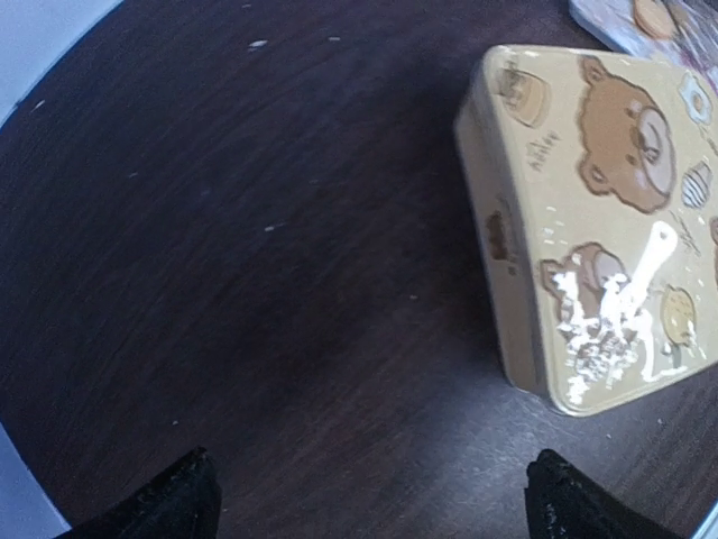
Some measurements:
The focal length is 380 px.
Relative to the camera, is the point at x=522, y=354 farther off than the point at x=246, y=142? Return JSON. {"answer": false}
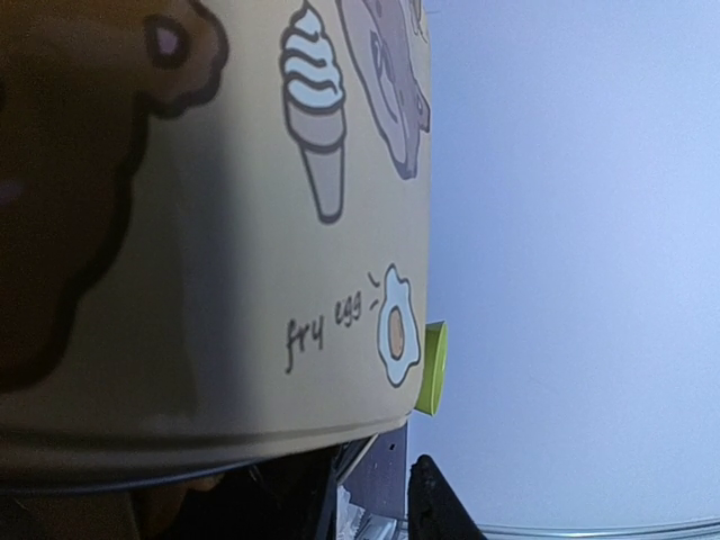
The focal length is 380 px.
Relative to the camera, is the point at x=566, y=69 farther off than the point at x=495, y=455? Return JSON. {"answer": false}
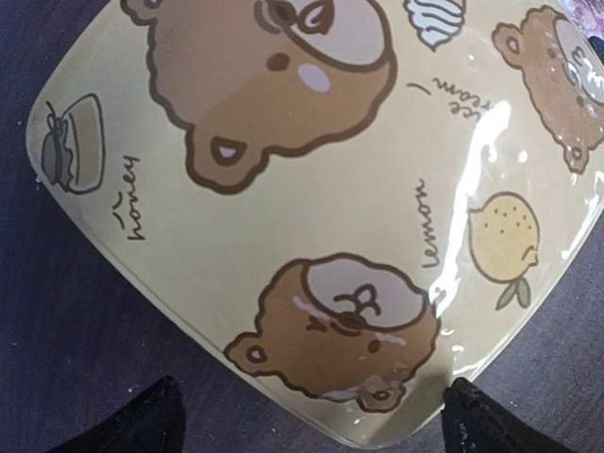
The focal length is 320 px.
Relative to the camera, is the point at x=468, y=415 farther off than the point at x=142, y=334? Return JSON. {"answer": false}
